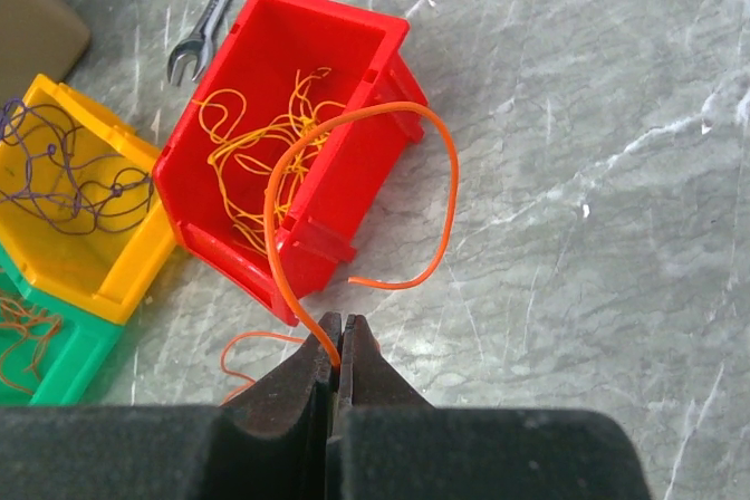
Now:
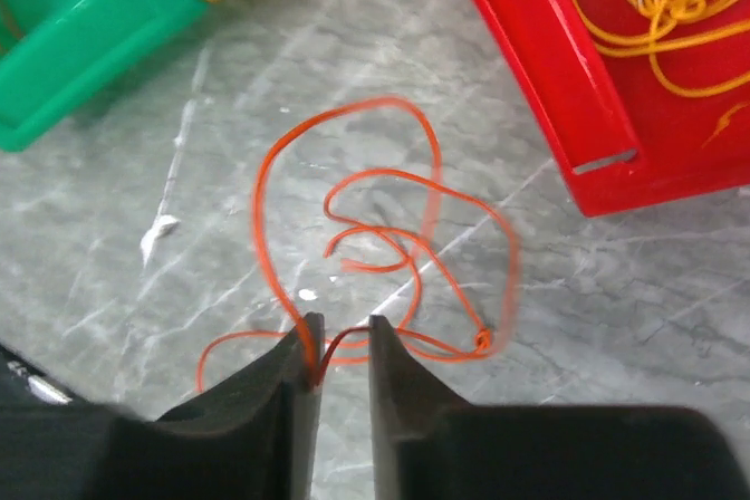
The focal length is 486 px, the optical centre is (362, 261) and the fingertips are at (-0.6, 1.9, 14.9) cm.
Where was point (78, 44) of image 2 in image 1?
[67, 368]
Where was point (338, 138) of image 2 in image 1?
[203, 361]
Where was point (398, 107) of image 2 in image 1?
[224, 330]
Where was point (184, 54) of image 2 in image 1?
[127, 360]
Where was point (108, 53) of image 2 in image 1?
[82, 367]
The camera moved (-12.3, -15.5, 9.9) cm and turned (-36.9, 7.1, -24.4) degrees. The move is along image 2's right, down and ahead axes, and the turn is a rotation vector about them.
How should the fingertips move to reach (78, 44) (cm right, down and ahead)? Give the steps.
Same point in image 1: (67, 368)
Lens distortion: small
With the camera's turn undone = (67, 368) rotated by (36.9, -7.1, 24.4) degrees = (-32, -153)
Parallax in y = -153 - 44 = -197 px
Pixels from centre = -153 - 261 = -414 px
Depth = (focal length * move down - pixels from centre * move ahead) / parallax = (486 * (-15.5) - (-414) * 9.9) / (-197) = (-7533 - (-4098.6)) / (-197) = -3434.4 / (-197) = 17.4 cm
Right of the camera: about -10.3 cm
Down from the camera: about -7.9 cm
Offset = (right, down, depth) - fingertips = (-10.3, -7.9, 17.4) - (-0.6, 1.9, 14.9) = (-9.7, -9.8, 2.5) cm
If I closed now, would that point be between the fingertips? no
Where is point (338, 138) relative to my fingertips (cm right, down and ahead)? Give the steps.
Same point in image 1: (203, 361)
Lens distortion: small
With the camera's turn undone = (203, 361) rotated by (36.9, -7.1, 24.4) degrees = (149, -73)
Parallax in y = -73 - 138 = -211 px
Pixels from centre = -73 - 261 = -334 px
Depth = (focal length * move down - pixels from centre * move ahead) / parallax = (486 * (-15.5) - (-334) * 9.9) / (-211) = (-7533 - (-3306.6)) / (-211) = -4226.4 / (-211) = 20.0 cm
Right of the camera = (x - centre x) * depth / focal length = (338 - 362) * 20.0 / 486 = -1.0 cm
Down from the camera = (y - centre y) * depth / focal length = (138 - 261) * 20.0 / 486 = -5.1 cm
Offset = (right, down, depth) - fingertips = (-1.0, -5.1, 20.0) - (-0.6, 1.9, 14.9) = (-0.4, -7.0, 5.1) cm
If I closed now, would that point be between the fingertips? no
